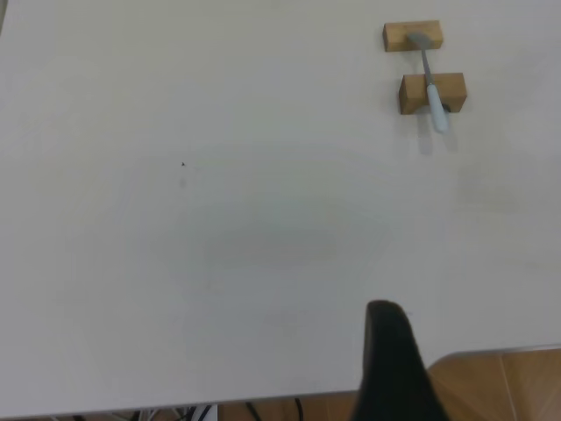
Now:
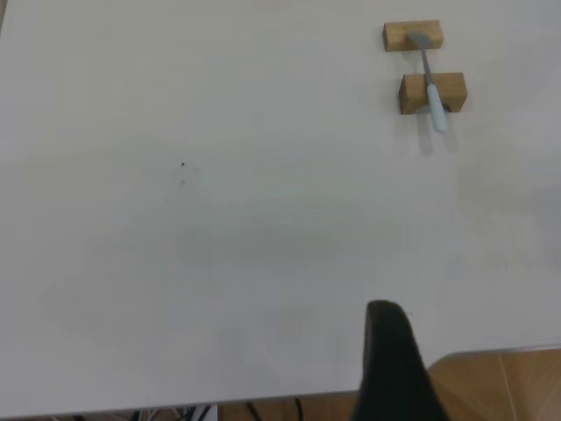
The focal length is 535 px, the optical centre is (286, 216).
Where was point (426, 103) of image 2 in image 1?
[426, 104]
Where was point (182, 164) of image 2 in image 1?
[181, 164]
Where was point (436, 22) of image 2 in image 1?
[436, 22]
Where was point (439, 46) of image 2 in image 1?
[439, 47]
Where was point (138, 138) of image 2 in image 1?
[138, 138]
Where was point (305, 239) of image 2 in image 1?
[305, 239]
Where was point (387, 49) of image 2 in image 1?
[387, 49]
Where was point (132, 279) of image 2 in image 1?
[132, 279]
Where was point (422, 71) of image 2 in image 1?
[421, 71]
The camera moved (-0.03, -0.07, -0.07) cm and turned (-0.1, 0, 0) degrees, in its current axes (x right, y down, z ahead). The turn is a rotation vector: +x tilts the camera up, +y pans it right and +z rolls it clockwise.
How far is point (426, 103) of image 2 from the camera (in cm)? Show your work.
In image 1: (426, 104)
Lens distortion: small
Corrected for the turn = (426, 104) rotated by (0.1, 0, 0) degrees = (426, 103)
Shift in x = 426 - 426 = 0 px, too small to triangulate
Depth ≈ 55.5 cm
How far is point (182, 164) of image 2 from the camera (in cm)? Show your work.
In image 1: (181, 164)
Lens distortion: small
Corrected for the turn = (181, 164) rotated by (0.1, 0, 0) degrees = (181, 163)
Shift in x = 181 - 182 = -1 px, too small to triangulate
Depth ≈ 54.9 cm
